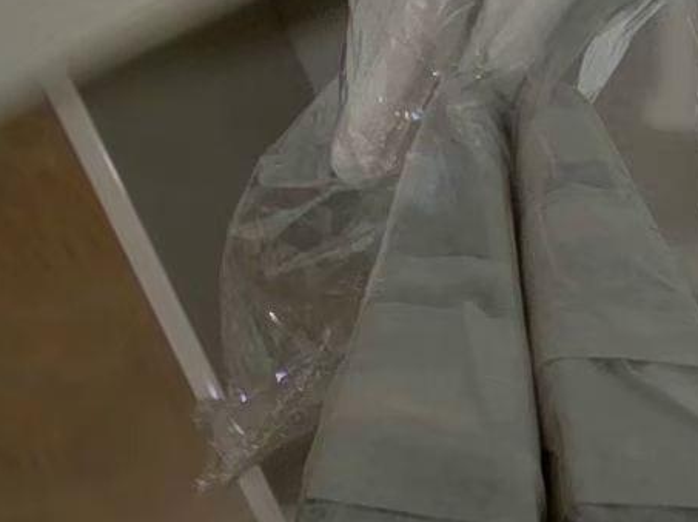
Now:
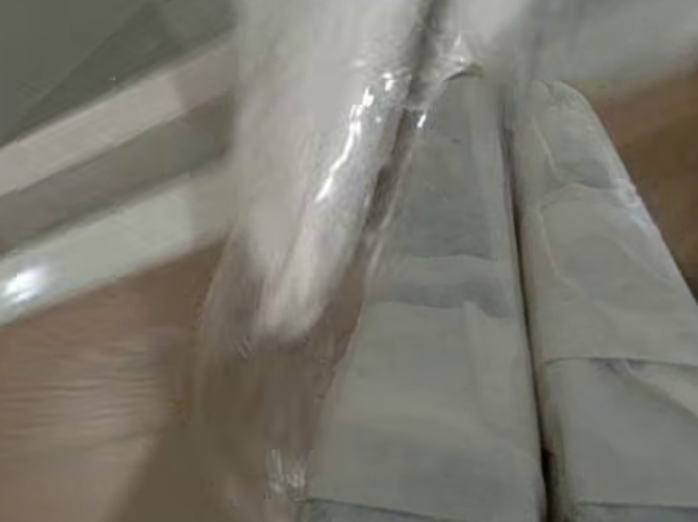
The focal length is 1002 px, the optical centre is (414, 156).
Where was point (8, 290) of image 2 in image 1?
out of view
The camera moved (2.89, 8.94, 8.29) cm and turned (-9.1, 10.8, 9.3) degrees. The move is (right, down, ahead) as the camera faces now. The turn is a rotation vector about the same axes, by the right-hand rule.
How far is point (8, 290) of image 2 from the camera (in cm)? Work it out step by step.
Same point in image 1: out of view, so can't triangulate
Estimated depth ≈ 30.3 cm
